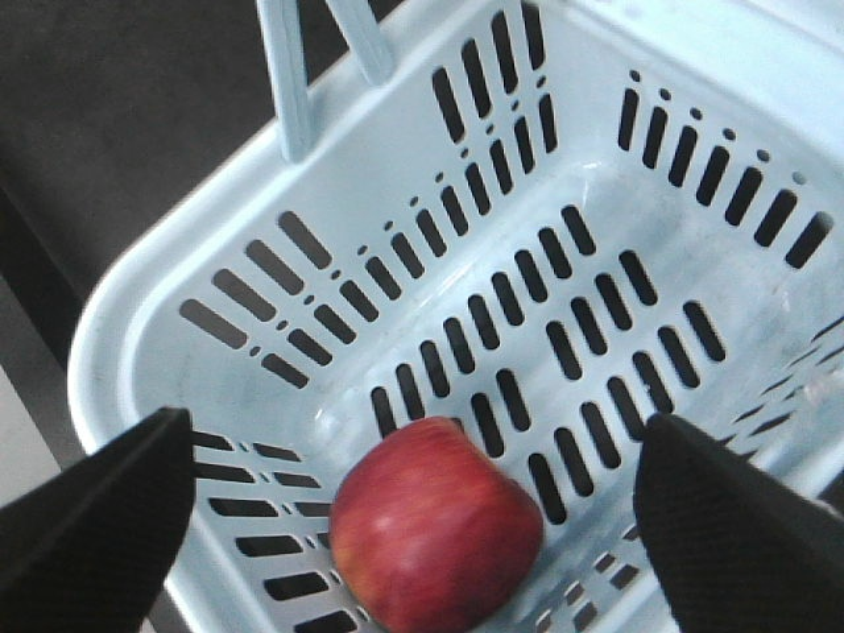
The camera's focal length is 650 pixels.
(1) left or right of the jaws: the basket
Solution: I'm going with right.
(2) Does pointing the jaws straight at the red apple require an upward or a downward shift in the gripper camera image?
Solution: Camera frame says down.
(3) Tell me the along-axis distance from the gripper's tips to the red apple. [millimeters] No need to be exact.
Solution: 89 mm in the pointing direction.
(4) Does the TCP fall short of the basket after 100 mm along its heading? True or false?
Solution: True
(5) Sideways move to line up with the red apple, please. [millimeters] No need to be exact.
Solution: Just about 7 mm to the right.
